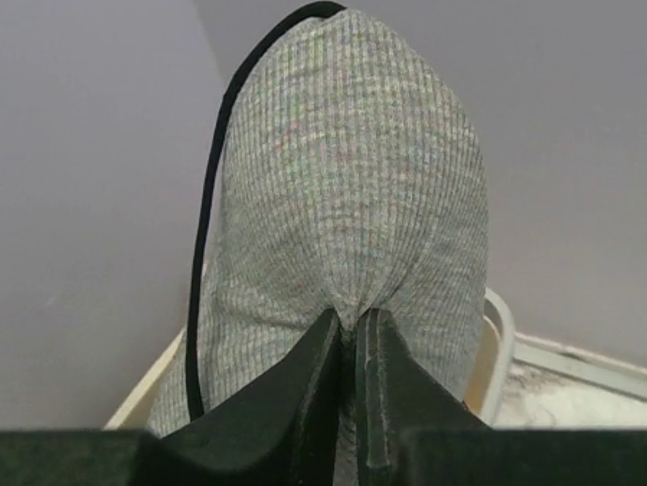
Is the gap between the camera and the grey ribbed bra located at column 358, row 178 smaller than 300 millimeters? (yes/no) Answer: Yes
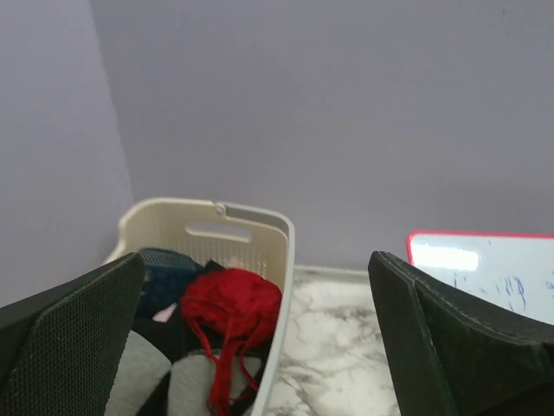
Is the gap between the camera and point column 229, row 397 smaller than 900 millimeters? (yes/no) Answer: Yes
